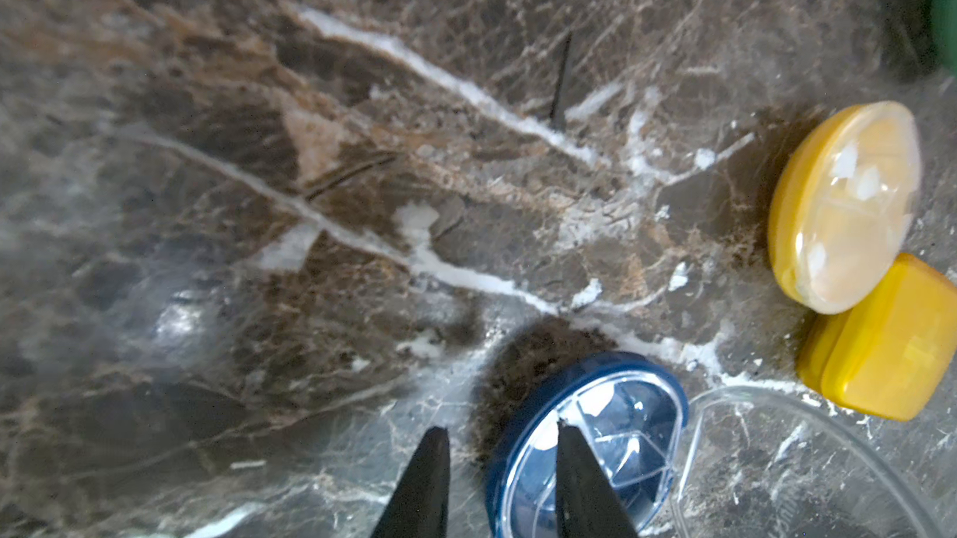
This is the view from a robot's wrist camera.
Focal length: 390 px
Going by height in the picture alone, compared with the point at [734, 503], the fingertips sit higher.
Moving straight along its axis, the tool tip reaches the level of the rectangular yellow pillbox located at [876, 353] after 68 mm.
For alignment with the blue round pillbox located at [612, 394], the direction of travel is right.
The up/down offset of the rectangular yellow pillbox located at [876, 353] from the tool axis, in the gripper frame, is 35 mm down.
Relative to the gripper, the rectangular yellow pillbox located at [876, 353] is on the right.
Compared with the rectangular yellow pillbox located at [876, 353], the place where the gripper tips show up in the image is lower.
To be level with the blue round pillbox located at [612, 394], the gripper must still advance 30 mm.
